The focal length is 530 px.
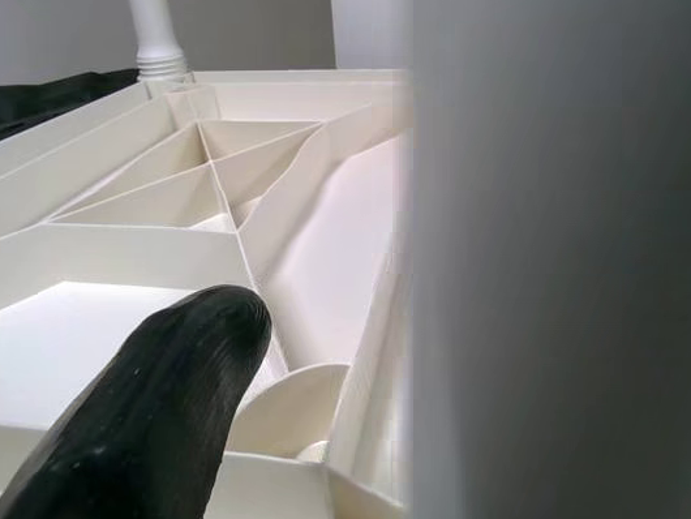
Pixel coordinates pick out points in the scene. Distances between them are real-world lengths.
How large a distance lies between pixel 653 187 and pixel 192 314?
0.217 ft

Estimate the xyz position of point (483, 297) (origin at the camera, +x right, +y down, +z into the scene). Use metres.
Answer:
(0.028, 0.008, 0.105)

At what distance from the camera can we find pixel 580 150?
73mm

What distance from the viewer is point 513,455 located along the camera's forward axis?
85 mm

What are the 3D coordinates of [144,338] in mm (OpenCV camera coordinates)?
(-29, 11, 77)

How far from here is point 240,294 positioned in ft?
0.312

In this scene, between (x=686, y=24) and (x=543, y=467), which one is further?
(x=543, y=467)

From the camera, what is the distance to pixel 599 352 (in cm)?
6.7

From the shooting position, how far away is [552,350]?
7.6cm

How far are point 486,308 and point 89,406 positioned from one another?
0.229ft

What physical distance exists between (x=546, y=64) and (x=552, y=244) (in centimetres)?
3.0

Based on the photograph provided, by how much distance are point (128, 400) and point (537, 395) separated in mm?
57

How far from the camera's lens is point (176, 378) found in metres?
0.070

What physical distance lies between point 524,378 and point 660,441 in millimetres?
23

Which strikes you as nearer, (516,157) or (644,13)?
(644,13)

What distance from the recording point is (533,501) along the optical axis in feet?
0.255

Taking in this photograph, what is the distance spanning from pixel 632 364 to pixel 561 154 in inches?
1.28

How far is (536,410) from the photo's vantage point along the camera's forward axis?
3.13 inches

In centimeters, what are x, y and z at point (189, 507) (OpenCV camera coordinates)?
(-2.1, 3.3, 7.2)

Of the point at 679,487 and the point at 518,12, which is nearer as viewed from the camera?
the point at 679,487

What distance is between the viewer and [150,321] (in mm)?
81
